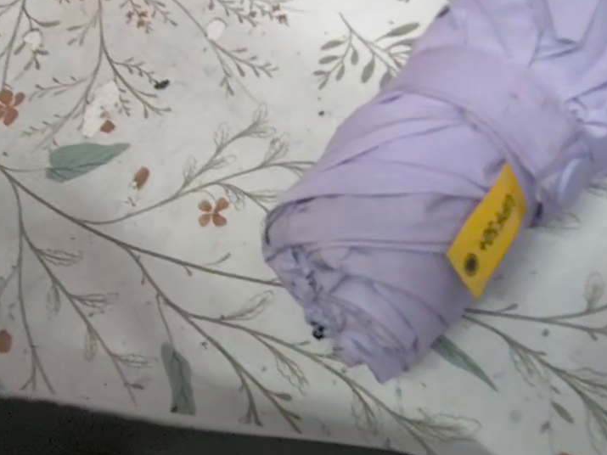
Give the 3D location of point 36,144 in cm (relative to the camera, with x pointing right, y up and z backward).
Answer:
(-10.7, 3.0, -22.4)

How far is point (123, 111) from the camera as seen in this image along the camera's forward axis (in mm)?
229

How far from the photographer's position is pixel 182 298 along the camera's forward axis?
0.181 m

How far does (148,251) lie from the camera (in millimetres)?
192

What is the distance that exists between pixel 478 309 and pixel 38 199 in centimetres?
15.9

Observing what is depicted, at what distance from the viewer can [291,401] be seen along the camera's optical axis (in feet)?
0.525

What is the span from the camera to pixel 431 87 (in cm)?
15.8

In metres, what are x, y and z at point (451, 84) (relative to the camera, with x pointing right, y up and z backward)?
(0.037, 0.034, -0.157)

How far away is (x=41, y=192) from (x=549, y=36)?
0.571 feet

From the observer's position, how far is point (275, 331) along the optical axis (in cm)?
17.2

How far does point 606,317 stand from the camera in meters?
0.167

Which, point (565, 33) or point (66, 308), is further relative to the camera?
point (66, 308)

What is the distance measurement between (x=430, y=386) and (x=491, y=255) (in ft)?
0.129

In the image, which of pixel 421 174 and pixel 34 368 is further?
pixel 34 368

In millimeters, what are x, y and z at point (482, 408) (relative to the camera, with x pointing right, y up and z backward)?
(48, -47, -156)

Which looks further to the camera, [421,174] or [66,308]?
[66,308]

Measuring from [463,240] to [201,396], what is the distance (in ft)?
0.275

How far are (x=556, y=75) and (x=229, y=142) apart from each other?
109 millimetres

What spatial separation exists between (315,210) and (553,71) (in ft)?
0.236

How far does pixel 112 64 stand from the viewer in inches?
9.62

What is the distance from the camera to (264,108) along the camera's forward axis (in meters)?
0.222
